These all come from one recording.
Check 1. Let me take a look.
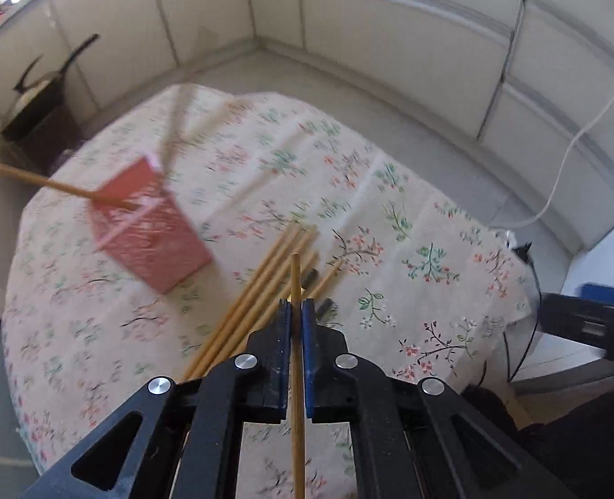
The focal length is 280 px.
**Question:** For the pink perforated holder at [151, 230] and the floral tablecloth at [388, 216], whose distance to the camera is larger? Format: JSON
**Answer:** {"value": "floral tablecloth"}

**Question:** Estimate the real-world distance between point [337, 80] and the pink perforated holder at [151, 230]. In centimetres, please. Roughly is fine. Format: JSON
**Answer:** {"value_cm": 97}

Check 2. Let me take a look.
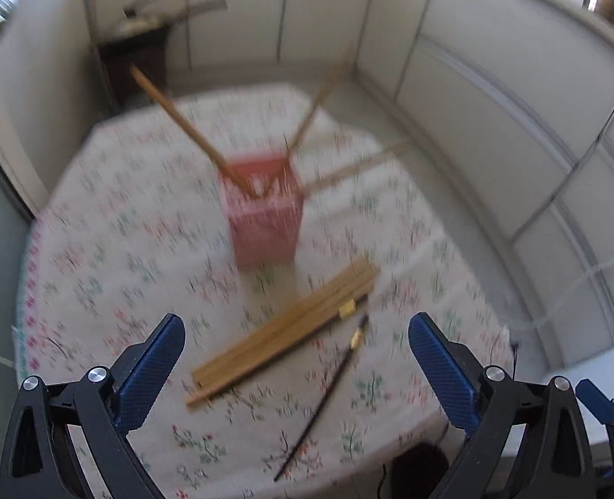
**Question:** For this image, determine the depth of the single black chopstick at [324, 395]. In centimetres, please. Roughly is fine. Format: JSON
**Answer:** {"value_cm": 24}

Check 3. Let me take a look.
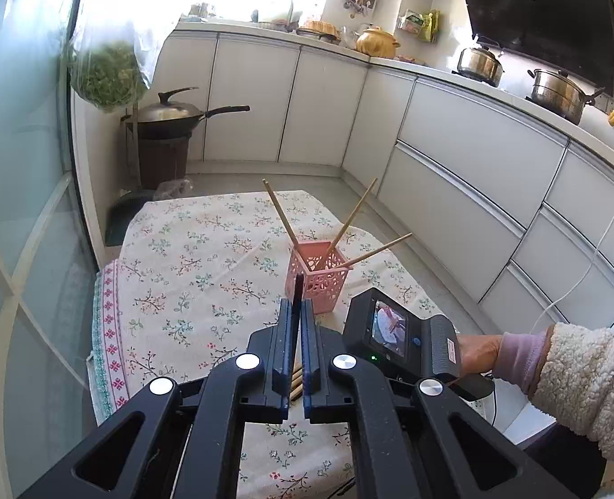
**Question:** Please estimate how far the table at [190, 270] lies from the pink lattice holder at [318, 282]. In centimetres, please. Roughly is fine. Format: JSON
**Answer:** {"value_cm": 23}

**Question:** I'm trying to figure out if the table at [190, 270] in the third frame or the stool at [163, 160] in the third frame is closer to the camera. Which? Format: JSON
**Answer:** {"value": "table"}

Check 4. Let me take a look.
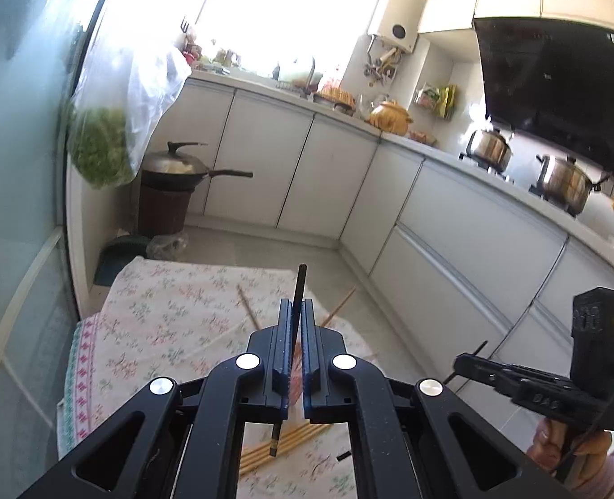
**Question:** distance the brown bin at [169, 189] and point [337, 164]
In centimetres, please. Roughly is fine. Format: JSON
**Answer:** {"value_cm": 86}

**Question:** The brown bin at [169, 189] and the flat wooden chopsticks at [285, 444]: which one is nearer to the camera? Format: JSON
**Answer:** {"value": "flat wooden chopsticks"}

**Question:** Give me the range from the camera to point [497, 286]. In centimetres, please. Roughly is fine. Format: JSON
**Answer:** {"value_cm": 73}

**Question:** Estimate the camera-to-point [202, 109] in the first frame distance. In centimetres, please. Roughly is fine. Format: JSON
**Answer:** {"value_cm": 37}

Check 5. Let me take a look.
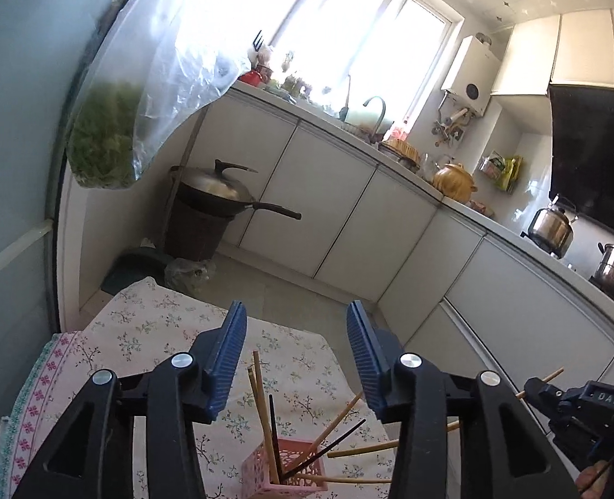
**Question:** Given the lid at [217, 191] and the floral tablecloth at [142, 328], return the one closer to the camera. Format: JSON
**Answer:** {"value": "floral tablecloth"}

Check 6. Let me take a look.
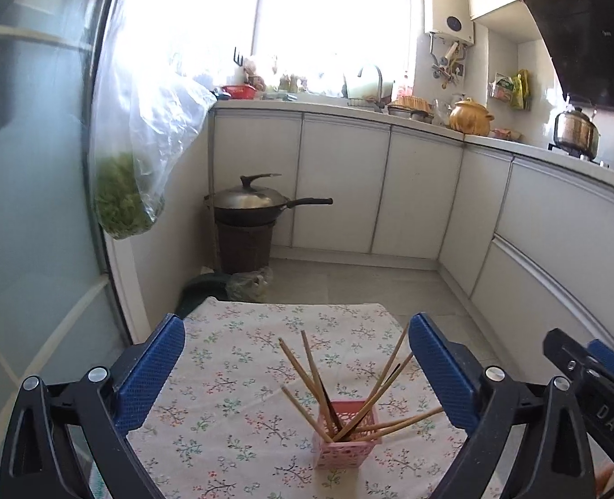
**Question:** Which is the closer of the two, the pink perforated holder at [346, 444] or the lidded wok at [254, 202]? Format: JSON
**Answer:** {"value": "pink perforated holder"}

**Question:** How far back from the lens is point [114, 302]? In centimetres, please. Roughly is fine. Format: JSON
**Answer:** {"value_cm": 40}

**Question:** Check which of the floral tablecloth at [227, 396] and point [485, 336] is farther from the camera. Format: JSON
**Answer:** {"value": "point [485, 336]"}

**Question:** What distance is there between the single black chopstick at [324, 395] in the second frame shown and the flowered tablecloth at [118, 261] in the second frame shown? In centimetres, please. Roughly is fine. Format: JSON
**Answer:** {"value_cm": 28}

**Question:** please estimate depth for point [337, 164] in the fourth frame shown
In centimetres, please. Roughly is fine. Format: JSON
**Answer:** {"value_cm": 140}

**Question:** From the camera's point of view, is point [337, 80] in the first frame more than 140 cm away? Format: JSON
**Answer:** {"value": false}

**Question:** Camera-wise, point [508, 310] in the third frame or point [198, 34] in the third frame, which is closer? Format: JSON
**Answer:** {"value": "point [508, 310] in the third frame"}

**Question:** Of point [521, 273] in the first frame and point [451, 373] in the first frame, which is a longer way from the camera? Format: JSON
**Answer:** {"value": "point [521, 273] in the first frame"}

